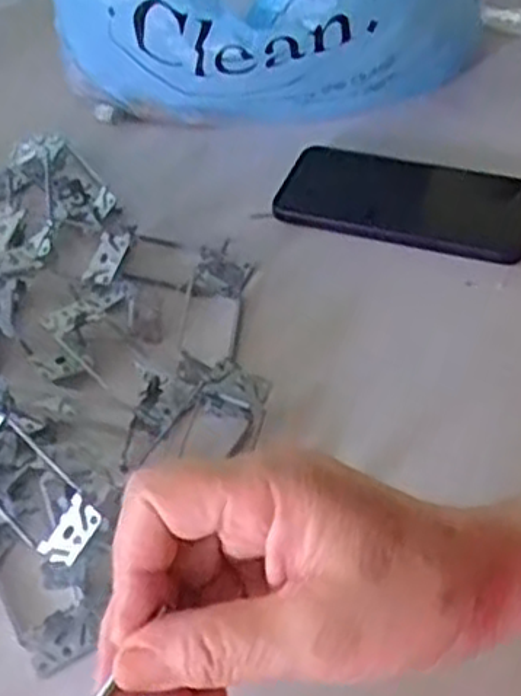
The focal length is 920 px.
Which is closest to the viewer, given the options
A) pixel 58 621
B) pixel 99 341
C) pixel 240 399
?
pixel 58 621

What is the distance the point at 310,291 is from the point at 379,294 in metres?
0.04

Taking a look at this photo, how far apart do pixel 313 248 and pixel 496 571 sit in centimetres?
33.2

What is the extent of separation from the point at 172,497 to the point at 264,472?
1.18 inches

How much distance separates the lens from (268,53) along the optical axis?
1.984 feet

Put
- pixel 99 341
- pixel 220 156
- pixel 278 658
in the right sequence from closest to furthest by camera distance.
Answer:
pixel 278 658 → pixel 99 341 → pixel 220 156

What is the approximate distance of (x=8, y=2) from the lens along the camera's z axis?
798 millimetres

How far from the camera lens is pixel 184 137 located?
703 millimetres

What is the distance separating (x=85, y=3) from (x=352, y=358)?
0.32 metres

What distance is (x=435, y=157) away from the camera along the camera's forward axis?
0.65 meters

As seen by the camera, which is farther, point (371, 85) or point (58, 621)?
point (371, 85)

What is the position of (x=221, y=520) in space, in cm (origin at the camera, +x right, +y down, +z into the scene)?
(-1.2, 5.5, 29.3)

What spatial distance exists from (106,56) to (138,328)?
24.6 cm

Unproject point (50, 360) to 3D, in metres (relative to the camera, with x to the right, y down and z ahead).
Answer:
(-0.123, 0.007, 0.536)

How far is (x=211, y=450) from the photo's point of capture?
1.669 feet

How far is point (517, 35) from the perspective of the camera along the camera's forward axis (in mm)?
826

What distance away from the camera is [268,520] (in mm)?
292

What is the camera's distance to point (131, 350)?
0.55m

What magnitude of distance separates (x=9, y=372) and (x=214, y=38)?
257 mm

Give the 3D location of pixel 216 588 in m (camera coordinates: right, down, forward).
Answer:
(-0.016, 0.084, 0.325)

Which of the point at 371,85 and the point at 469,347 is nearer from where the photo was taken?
the point at 469,347

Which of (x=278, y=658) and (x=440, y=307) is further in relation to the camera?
(x=440, y=307)

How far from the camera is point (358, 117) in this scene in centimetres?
68.8
